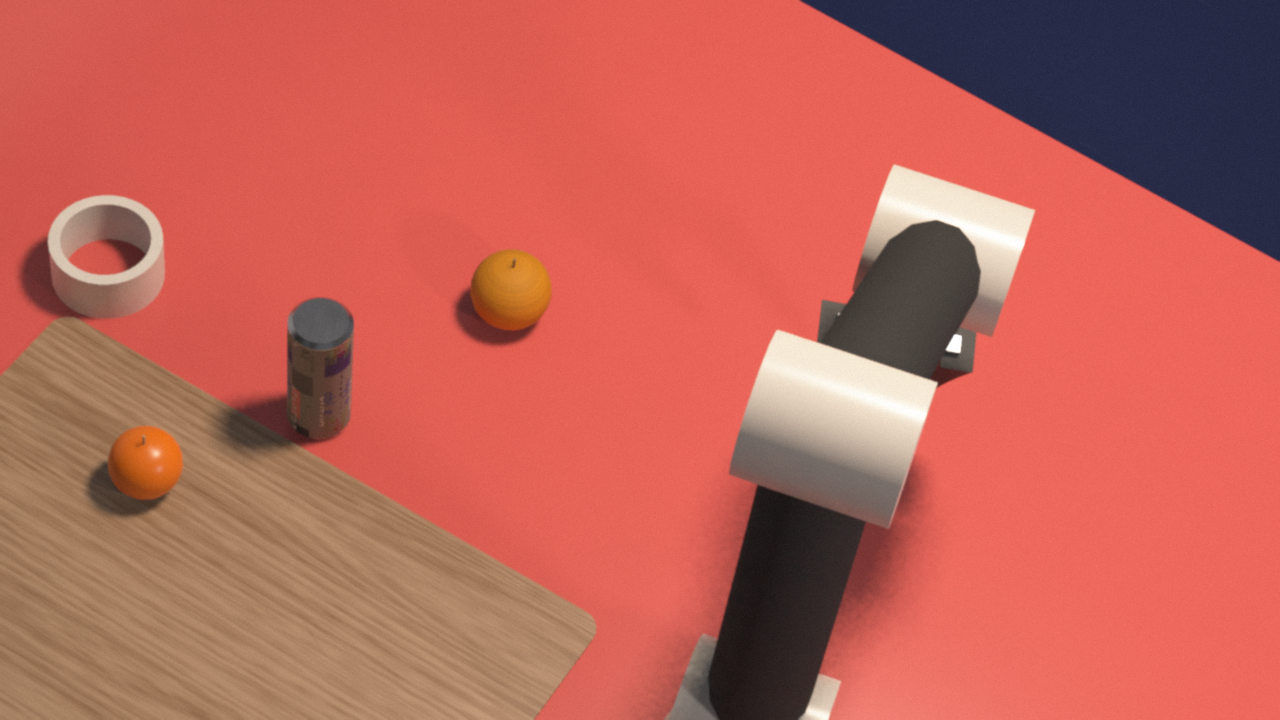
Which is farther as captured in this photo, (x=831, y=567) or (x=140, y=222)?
(x=140, y=222)

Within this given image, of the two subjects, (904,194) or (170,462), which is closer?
(904,194)

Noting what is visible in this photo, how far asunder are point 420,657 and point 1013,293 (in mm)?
648

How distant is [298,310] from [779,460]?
0.58 metres

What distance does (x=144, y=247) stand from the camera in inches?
97.48

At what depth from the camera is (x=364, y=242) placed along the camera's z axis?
2514 millimetres

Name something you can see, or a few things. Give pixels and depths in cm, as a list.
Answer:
- can (319, 367): 230.1 cm

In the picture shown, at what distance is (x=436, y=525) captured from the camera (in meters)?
2.35

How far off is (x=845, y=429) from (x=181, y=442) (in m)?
0.73

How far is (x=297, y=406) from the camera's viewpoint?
235.5cm

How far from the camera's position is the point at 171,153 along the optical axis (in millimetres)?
2550

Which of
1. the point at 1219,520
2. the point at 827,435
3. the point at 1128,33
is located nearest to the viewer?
the point at 827,435

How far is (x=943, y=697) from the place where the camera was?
2305 millimetres

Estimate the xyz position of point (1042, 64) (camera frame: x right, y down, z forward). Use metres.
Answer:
(0.510, -0.374, 3.644)

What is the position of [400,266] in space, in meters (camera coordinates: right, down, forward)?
(-0.208, -0.081, 2.502)

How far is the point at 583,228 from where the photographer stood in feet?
8.36

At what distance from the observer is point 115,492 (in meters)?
2.33

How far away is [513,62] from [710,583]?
0.58m
